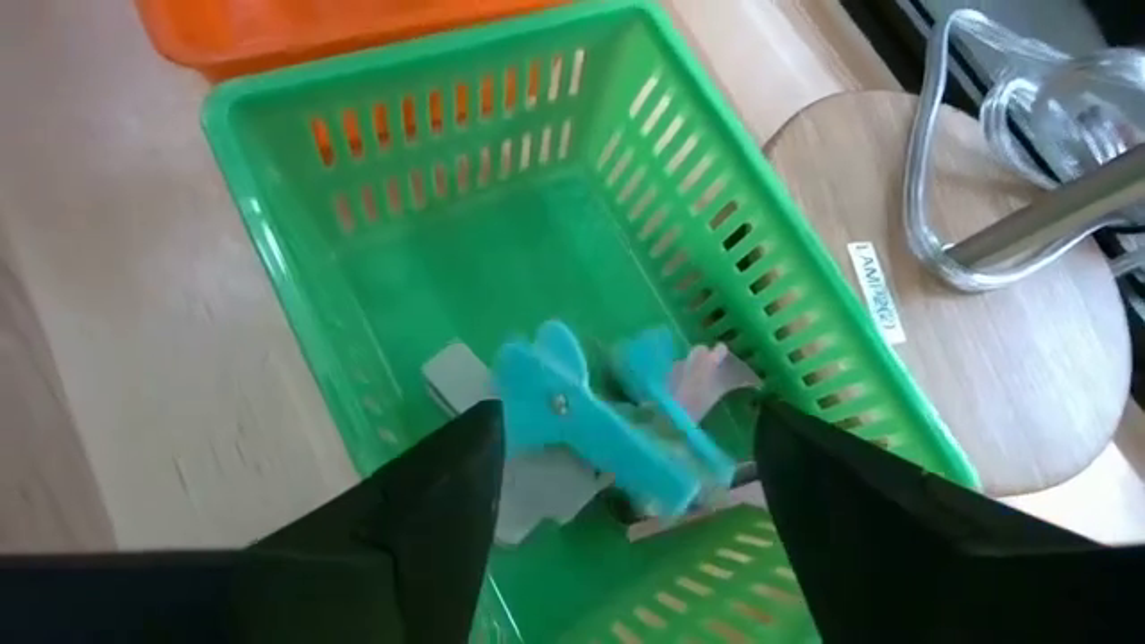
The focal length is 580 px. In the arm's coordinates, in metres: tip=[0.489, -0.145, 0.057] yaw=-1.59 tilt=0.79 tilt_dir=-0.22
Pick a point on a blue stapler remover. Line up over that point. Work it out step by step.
Blue stapler remover: at (600, 430)
Where the gripper would land: (622, 436)
Error right in the picture ≈ -0.004 m
Error up in the picture ≈ 0.002 m
Picture right, in the arm's axes = (cos(yaw), sin(yaw)) = (cos(-1.59), sin(-1.59)) = (-0.019, -1.000)
Picture up, in the arm's axes = (-sin(yaw), cos(yaw)) = (1.000, -0.019)
Move = error right * picture right + error up * picture up = -0.004 * (-0.019, -1.000) + 0.002 * (1.000, -0.019) = (0.002, 0.004) m
Target = tip + move = (0.489, -0.145) + (0.002, 0.004) = (0.491, -0.141) m
Length of the move = sqrt(0.002^2 + 0.004^2) = 0.004 m
Lined up already (within 0.02 m)? 0.004 < 0.02, so yes
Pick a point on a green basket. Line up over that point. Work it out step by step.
Green basket: at (752, 306)
Where the gripper would land: (622, 436)
Error right in the picture ≈ 0.042 m
Error up in the picture ≈ 0.041 m
Picture right, in the arm's axes = (cos(yaw), sin(yaw)) = (cos(-1.59), sin(-1.59)) = (-0.019, -1.000)
Picture up, in the arm's axes = (-sin(yaw), cos(yaw)) = (1.000, -0.019)
Move = error right * picture right + error up * picture up = 0.042 * (-0.019, -1.000) + 0.041 * (1.000, -0.019) = (0.040, -0.043) m
Target = tip + move = (0.489, -0.145) + (0.040, -0.043) = (0.529, -0.188) m
Length of the move = sqrt(0.040^2 + (-0.043)^2) = 0.059 m
Lined up already (within 0.02 m)? 0.059 >= 0.02, so no
